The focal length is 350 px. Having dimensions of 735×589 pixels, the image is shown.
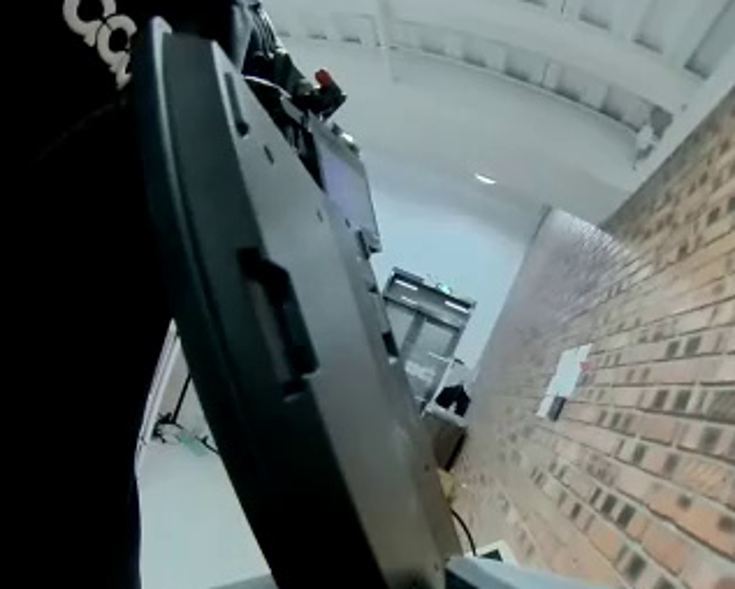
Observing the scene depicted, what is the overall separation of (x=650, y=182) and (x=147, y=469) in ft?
10.608

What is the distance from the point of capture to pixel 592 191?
1.630 metres

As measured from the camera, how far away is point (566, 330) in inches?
60.45

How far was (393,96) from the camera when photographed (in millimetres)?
1901

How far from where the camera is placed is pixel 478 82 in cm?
179.5

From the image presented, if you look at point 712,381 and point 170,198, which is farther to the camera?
point 712,381

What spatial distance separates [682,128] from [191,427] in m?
3.683

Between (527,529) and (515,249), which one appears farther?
(515,249)

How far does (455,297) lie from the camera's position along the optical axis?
15.642ft

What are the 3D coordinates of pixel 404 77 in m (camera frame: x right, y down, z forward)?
(0.181, -1.217, 1.909)

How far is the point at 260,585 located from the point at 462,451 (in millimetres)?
3135

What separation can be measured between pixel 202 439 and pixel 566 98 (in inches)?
138.49

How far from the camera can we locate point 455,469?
2693 millimetres

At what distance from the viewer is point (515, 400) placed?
186.6 centimetres

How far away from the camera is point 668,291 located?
0.737m

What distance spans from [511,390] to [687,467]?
6.082 feet

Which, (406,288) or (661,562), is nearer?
(661,562)

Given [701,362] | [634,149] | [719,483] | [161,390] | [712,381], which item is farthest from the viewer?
[161,390]

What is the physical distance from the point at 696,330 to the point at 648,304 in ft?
0.986

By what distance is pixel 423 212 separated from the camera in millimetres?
5160

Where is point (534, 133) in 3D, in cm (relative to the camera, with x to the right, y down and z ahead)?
(80.6, -84.4, 166.0)

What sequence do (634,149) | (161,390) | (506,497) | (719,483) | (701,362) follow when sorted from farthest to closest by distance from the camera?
(161,390) > (634,149) > (506,497) > (701,362) > (719,483)

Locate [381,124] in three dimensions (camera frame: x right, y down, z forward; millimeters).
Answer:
(69, -1034, 2131)
